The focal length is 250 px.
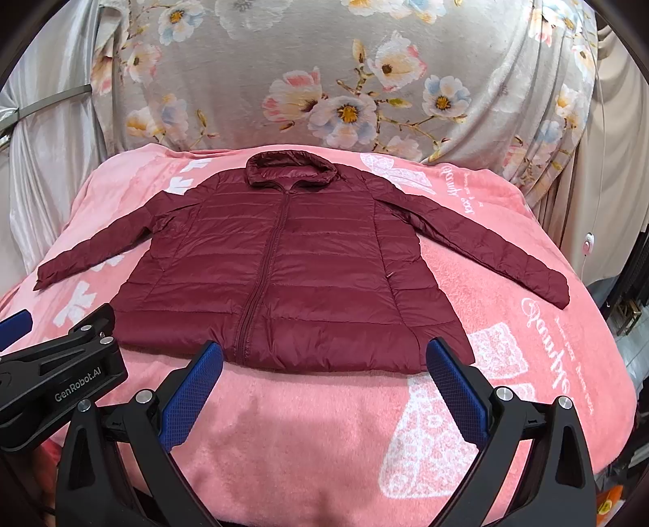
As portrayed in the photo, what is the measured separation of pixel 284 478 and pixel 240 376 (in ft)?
0.399

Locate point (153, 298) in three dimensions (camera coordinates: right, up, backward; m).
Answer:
(-0.244, -0.038, -0.294)

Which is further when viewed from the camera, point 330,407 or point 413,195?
point 413,195

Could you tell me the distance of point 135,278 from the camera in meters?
0.333

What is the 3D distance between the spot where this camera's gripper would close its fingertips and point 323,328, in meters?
0.143

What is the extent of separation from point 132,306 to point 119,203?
0.478 meters

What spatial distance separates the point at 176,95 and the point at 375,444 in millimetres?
966

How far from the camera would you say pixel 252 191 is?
552mm

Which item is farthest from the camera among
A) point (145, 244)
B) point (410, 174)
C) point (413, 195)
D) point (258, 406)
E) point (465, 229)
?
point (410, 174)

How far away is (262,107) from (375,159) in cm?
39.1

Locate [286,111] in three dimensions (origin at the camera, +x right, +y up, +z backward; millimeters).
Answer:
(-117, 483, -642)

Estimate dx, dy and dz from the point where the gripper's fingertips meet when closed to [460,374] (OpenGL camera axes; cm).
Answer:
(5.0, -0.2, 4.9)

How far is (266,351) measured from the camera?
0.804ft

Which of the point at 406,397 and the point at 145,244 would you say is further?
the point at 145,244

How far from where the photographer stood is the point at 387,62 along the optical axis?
51.0cm

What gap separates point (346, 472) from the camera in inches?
7.05

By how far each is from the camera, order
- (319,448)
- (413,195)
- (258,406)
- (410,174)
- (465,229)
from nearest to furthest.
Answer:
(319,448), (258,406), (465,229), (413,195), (410,174)

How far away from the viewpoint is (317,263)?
365mm

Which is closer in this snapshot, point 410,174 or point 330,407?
point 330,407

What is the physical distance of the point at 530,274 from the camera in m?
0.389

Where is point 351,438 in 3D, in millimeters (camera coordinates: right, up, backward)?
(25, -162, -206)

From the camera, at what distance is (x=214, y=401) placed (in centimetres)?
22.3

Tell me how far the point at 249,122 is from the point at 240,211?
1.302 feet

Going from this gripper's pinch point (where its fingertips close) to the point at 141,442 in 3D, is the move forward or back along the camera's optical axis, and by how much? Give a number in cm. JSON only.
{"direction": "back", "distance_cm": 8.5}

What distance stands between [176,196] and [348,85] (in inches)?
21.86

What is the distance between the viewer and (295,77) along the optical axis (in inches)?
21.45

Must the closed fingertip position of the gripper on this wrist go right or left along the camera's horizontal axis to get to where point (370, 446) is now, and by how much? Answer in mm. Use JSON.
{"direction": "right", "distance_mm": 41}
